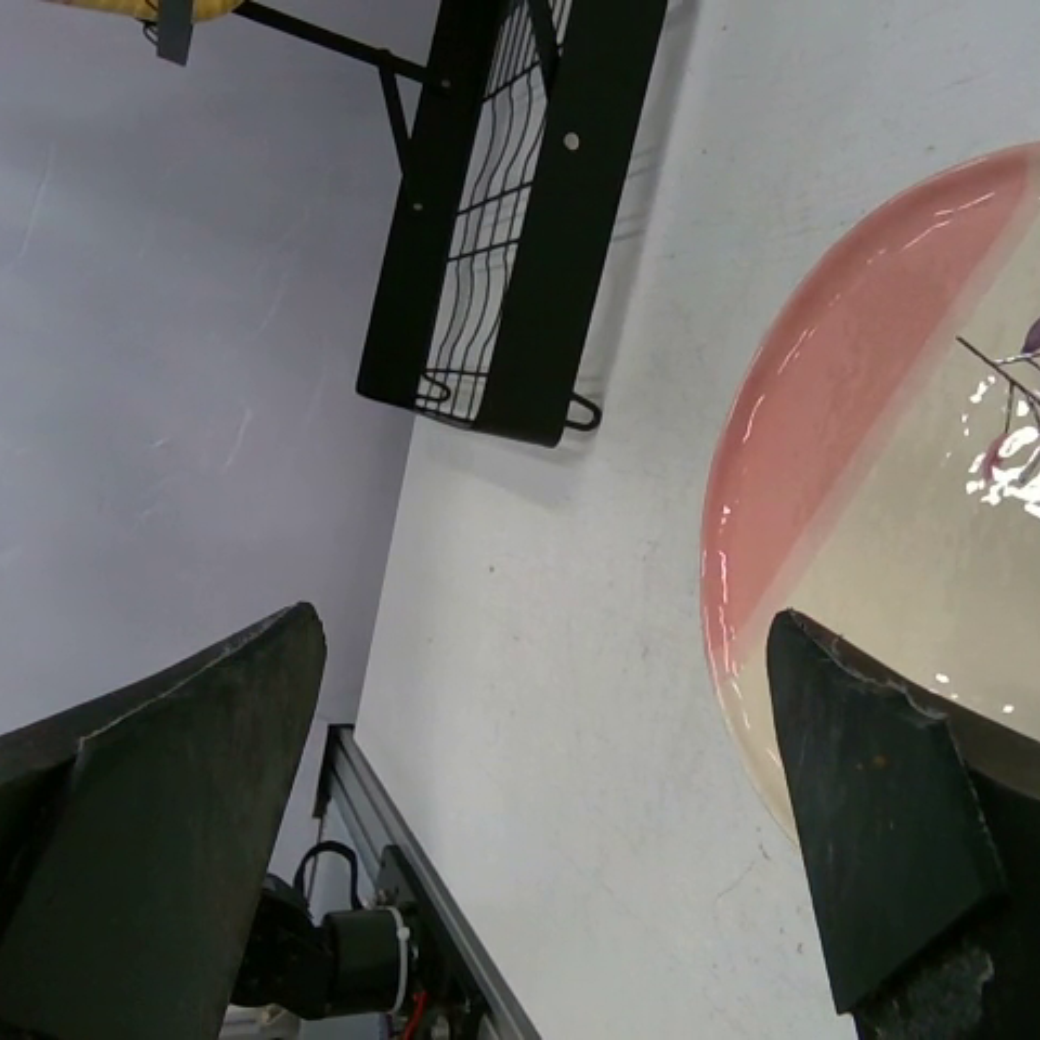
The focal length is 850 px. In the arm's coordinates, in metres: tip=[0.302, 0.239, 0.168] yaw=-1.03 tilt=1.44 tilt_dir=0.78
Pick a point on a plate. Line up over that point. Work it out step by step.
Plate: at (995, 456)
Where the gripper would land: (1021, 705)
Gap right in the picture ≈ 0.010 m (as if seen from straight overhead; perspective puts the point's pixel left of the landing spot)
Gap up in the picture ≈ 0.064 m
Picture right, in the arm's axes = (cos(yaw), sin(yaw)) = (cos(-1.03), sin(-1.03)) = (0.515, -0.857)
Picture up, in the arm's axes = (-sin(yaw), cos(yaw)) = (0.857, 0.515)
Move = gap right · picture right + gap up · picture up = 0.010 · (0.515, -0.857) + 0.064 · (0.857, 0.515) = (0.060, 0.024) m
Goal = tip + move = (0.302, 0.239) + (0.060, 0.024) = (0.362, 0.263) m
Length of the move = √(0.060² + 0.024²) = 0.065 m
Lined up before the move (within 0.02 m)? 0.065 ≥ 0.02, so no
